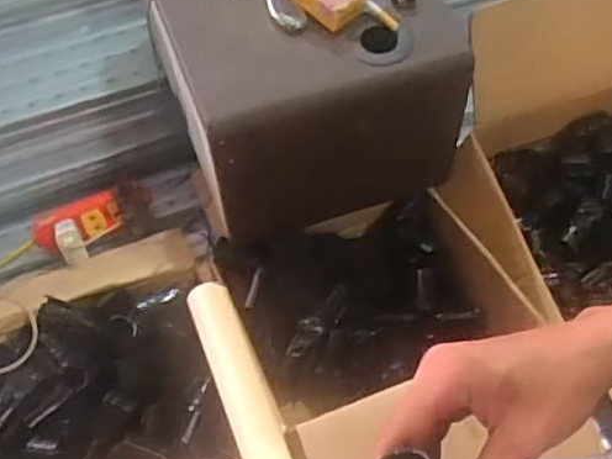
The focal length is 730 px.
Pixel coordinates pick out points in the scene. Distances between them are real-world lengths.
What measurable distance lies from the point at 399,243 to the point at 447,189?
3.46 inches

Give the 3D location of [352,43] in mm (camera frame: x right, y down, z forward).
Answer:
(46, -178, 738)

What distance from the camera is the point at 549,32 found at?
86.8 cm

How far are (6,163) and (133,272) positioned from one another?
291 millimetres

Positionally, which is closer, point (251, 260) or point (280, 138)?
point (280, 138)

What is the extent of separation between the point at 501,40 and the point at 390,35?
18.8 cm

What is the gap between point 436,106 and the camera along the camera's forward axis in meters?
0.774

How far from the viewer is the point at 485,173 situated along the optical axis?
0.905 m

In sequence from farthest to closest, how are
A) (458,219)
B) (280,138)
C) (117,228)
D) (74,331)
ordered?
(117,228) → (458,219) → (74,331) → (280,138)

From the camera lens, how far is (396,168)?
83.0 cm

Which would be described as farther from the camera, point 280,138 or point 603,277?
point 603,277

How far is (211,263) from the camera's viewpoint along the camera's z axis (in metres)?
0.898

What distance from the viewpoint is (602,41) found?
2.942ft

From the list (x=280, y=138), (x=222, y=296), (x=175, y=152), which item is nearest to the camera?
(x=222, y=296)

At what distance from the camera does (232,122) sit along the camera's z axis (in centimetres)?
69.2

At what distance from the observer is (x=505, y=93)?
901mm

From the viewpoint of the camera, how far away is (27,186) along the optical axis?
1.085 metres

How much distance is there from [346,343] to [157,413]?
0.223 m

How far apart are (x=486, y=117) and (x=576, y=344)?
593 mm

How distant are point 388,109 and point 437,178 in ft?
0.508

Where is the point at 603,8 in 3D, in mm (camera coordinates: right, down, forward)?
(347, -253, 871)

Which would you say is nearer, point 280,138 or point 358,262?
point 280,138

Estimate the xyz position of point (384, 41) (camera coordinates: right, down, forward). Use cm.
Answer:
(7.8, -18.0, 73.7)
